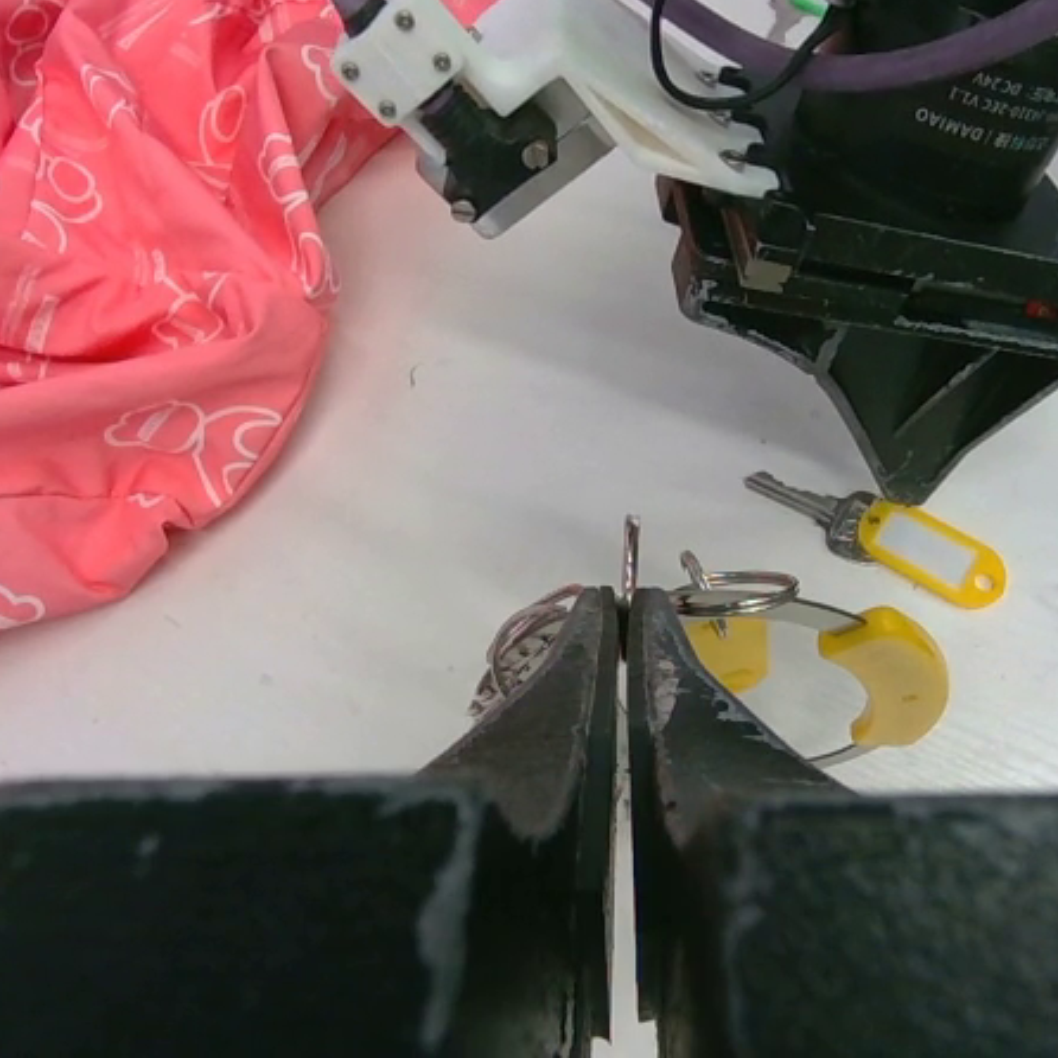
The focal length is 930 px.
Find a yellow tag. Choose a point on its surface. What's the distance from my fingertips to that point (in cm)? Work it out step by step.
Where the fingertips would meet: at (623, 607), depth ≈ 14.9 cm
Yellow tag: at (933, 553), depth ≈ 29.6 cm
Ahead = object depth - fingertip depth = 29.6 - 14.9 = 14.7 cm
Right of the fingertips ≈ 9.7 cm
Down from the fingertips ≈ 0.2 cm
Distance = sqrt(ahead^2 + right^2 + down^2) = sqrt(14.7^2 + 9.7^2 + 0.2^2) = 17.6 cm
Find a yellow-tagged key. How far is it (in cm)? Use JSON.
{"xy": [736, 655], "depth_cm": 18.2}
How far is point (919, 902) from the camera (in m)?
0.031
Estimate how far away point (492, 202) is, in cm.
19.3
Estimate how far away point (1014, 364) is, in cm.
23.0
